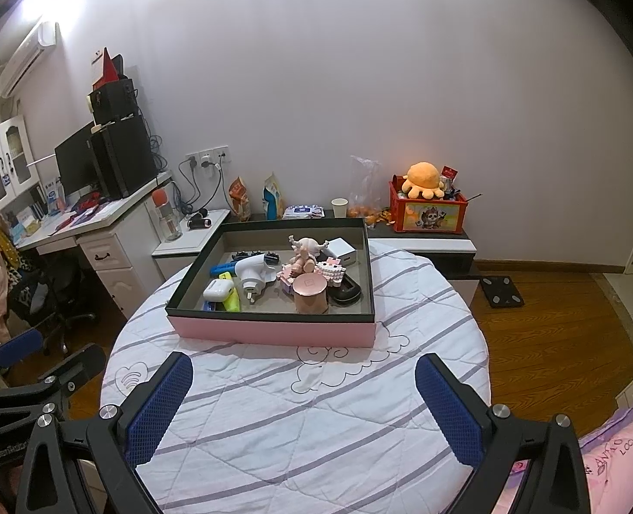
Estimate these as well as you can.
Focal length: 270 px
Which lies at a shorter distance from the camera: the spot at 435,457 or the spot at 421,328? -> spot at 435,457
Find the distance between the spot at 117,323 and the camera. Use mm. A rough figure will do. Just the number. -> 1332
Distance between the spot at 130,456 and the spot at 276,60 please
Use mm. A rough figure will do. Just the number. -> 1298
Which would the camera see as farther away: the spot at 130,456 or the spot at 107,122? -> spot at 107,122
